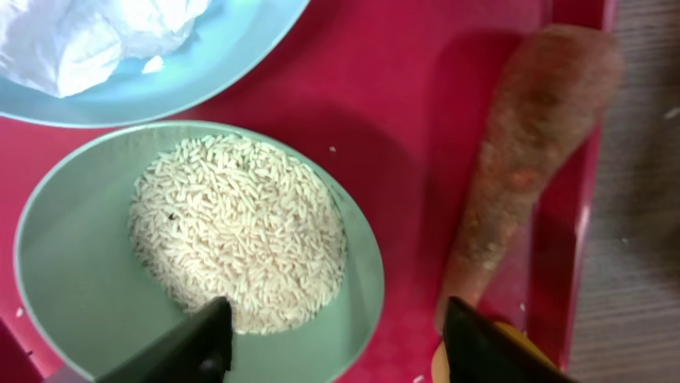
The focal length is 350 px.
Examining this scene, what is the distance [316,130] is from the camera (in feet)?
0.480

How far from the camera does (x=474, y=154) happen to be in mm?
156

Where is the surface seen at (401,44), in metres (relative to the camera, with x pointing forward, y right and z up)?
(0.136, 0.024, 0.059)

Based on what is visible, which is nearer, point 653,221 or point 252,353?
point 252,353

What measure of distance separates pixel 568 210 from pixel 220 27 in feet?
0.547

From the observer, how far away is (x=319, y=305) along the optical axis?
160 millimetres

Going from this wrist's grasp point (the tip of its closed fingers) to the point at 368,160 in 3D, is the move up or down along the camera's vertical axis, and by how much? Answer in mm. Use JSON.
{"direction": "up", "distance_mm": 48}

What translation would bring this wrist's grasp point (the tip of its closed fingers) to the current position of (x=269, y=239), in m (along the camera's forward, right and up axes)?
(0.054, -0.030, 0.013)

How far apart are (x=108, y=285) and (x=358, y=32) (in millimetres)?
140

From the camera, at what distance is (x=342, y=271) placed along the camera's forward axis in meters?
0.157

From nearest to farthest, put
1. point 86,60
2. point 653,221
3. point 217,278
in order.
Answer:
point 86,60 → point 217,278 → point 653,221

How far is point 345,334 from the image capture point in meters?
0.148

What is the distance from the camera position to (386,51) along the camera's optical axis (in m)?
0.136

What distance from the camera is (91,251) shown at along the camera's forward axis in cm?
12.9

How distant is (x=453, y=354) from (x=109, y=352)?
125 millimetres

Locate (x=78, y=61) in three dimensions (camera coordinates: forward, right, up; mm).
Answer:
(122, -94, 47)

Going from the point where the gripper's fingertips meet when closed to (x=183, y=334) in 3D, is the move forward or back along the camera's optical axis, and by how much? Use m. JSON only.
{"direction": "back", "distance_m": 0.025}

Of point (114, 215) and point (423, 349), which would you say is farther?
point (423, 349)

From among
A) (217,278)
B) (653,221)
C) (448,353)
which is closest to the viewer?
(448,353)

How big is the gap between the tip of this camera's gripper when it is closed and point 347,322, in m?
0.059

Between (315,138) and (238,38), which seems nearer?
(238,38)

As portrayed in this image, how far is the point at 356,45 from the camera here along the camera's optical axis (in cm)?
13.5

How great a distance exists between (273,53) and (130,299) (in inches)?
4.61

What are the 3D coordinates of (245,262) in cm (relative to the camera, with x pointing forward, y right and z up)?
(15.2, -4.2, -3.1)

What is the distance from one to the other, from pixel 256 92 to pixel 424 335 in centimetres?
15.7

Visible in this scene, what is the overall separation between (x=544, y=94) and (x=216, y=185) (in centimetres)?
12.7

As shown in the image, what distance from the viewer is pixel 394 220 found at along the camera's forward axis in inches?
6.52
